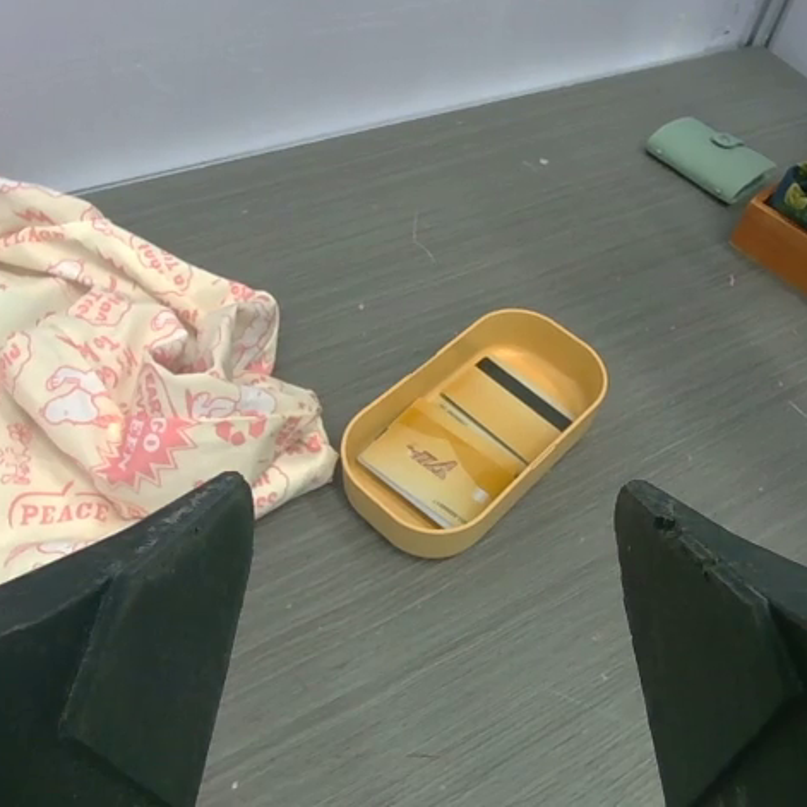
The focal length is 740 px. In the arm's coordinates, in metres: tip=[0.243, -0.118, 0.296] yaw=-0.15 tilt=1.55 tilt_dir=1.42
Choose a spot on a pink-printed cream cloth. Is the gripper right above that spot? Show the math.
Pink-printed cream cloth: pixel (7, 370)
Spot straight below the gripper: (386, 789)
Gap right in the picture ≈ -0.223 m
Gap up in the picture ≈ 0.191 m
Picture right, in the arm's axes = (cos(yaw), sin(yaw)) = (cos(-0.15), sin(-0.15)) = (0.989, -0.149)
Picture up, in the arm's axes = (-sin(yaw), cos(yaw)) = (0.149, 0.989)
Move = gap right * picture right + gap up * picture up = -0.223 * (0.989, -0.149) + 0.191 * (0.149, 0.989) = (-0.192, 0.222) m
Target = tip + move = (0.243, -0.118) + (-0.192, 0.222) = (0.051, 0.104) m
Length of the move = sqrt((-0.192)^2 + 0.222^2) = 0.294 m
Lined up (within 0.02 m)? 0.294 >= 0.02, so no
